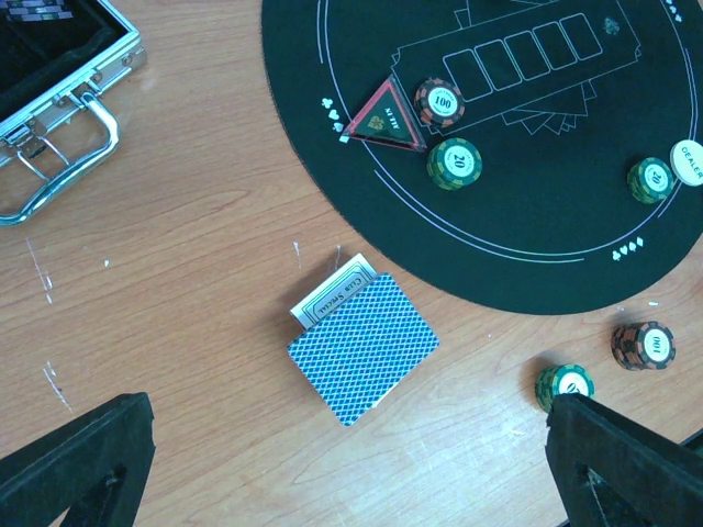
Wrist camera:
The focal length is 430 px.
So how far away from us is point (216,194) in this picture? 0.314 m
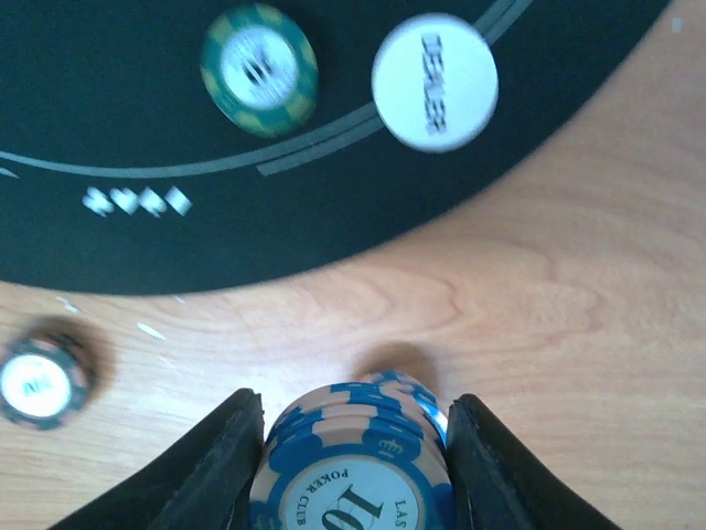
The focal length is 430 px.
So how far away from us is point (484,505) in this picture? 0.052 m
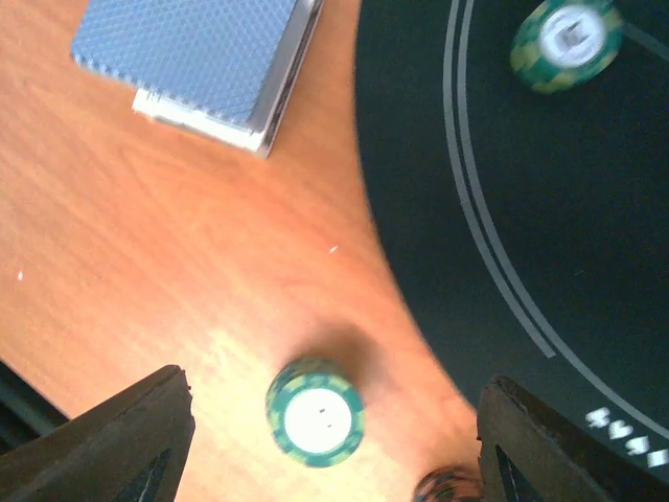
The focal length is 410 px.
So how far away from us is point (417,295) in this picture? 0.199 m
